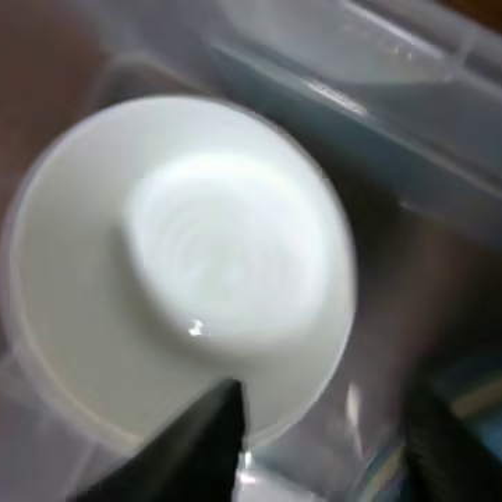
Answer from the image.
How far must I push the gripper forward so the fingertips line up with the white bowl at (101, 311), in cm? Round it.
about 8 centimeters
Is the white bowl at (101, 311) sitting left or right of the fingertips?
left
